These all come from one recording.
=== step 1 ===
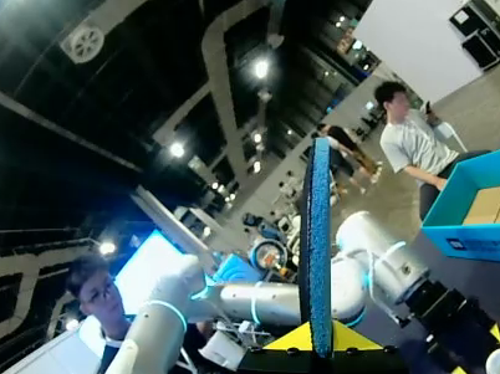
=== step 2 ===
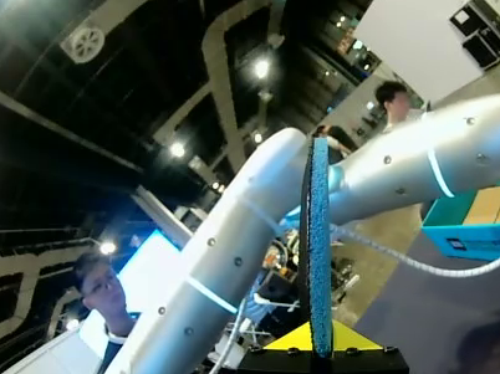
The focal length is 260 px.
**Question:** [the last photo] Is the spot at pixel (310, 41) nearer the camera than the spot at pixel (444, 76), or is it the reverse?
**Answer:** The spot at pixel (444, 76)

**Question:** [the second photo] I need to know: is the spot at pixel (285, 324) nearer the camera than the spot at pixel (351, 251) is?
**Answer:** Yes

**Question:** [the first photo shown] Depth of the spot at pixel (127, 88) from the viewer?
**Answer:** 473 cm

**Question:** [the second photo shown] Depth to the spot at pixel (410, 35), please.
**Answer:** 429 cm

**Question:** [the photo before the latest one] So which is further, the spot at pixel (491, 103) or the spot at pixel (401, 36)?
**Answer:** The spot at pixel (401, 36)

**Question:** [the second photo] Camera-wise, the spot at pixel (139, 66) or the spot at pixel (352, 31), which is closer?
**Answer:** The spot at pixel (139, 66)

